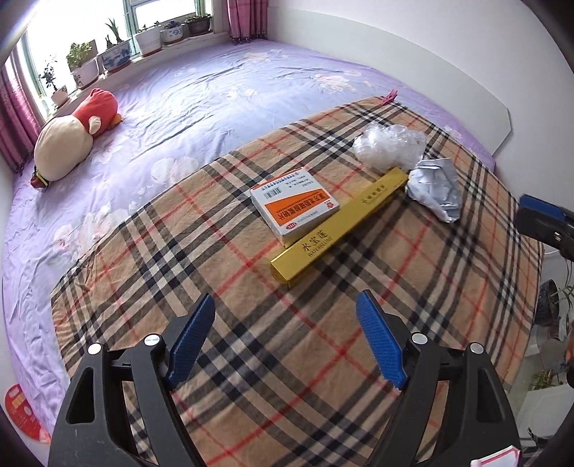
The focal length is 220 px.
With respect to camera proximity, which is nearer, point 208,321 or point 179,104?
point 208,321

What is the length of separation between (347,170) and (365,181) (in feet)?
0.07

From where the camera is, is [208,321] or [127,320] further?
[127,320]

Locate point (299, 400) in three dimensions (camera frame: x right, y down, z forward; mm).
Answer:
(9, 100, 108)

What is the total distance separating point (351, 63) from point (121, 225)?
1.40 metres

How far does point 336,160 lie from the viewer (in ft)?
0.69

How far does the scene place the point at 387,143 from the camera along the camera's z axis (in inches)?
6.94

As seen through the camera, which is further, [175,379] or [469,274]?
[469,274]

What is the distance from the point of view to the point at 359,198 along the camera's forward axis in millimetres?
167

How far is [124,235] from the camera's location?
0.16 m

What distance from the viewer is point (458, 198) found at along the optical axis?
0.488ft

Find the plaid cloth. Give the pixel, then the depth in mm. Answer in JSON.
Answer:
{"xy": [216, 287], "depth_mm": 144}

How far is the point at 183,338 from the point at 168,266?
3.63 inches

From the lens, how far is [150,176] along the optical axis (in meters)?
0.52

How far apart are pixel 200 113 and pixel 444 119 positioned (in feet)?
3.56

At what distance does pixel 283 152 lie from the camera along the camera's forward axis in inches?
8.39

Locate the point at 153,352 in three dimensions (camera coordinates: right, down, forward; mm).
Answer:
(-49, 42, 62)

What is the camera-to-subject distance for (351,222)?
15.6 centimetres
